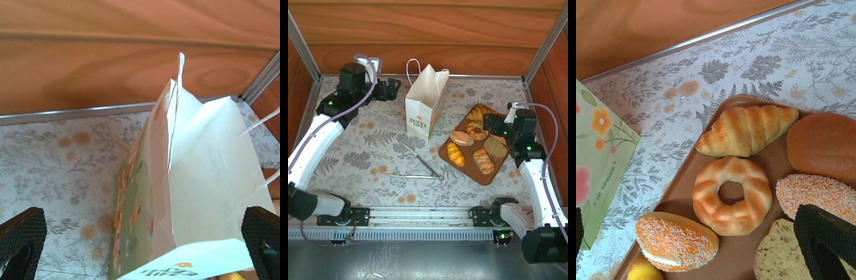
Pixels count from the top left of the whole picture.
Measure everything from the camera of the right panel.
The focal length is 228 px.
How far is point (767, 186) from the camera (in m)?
0.282
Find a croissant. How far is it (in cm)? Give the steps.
Location: (747, 130)
Edges: (746, 107), (747, 157)
Size in the image = √((747 − 746)² + (157 − 107)²) = 50 px
Real size ≈ 7.1 cm
Distance from the camera = focal length × real size / size in the image = 228 × 7.1 / 50 = 32.4 cm
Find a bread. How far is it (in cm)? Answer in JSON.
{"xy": [732, 194], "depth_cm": 31.2}
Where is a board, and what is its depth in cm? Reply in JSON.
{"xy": [673, 204], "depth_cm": 33.9}
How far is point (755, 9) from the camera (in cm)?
48.4
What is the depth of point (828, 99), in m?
0.333
